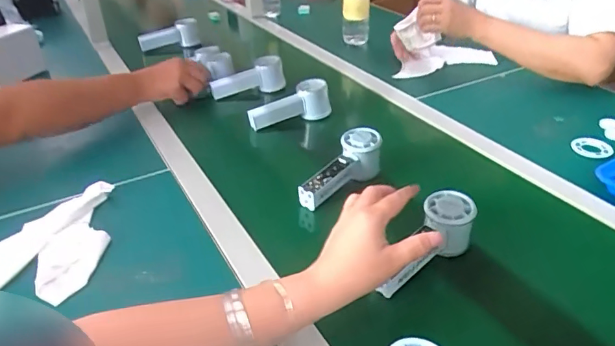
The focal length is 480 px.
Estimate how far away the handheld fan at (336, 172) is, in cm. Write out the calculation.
Edges: (378, 132), (311, 211)
True size ≈ 14.8 cm
Apparent size = √((378 − 311)² + (211 − 132)²) = 104 px
Distance = focal length × true size / apparent size = 480 × 14.8 / 104 = 68.3 cm
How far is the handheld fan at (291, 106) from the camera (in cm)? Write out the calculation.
Edges: (247, 111), (329, 97)
True size ≈ 14.7 cm
Apparent size = √((329 − 247)² + (111 − 97)²) = 83 px
Distance = focal length × true size / apparent size = 480 × 14.7 / 83 = 85.0 cm
